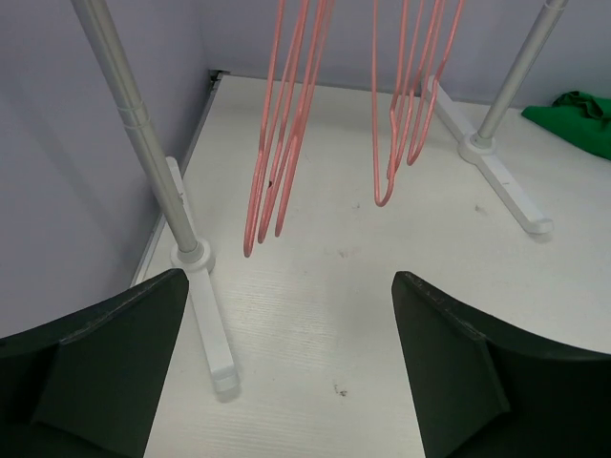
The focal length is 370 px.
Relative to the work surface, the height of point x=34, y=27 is 294 mm.
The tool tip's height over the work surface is 341 mm.
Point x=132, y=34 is 209 mm above the work surface.
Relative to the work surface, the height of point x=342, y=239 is 0 mm.
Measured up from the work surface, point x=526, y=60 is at 184 mm.
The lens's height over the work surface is 477 mm.
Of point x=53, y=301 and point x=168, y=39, point x=168, y=39 is higher.
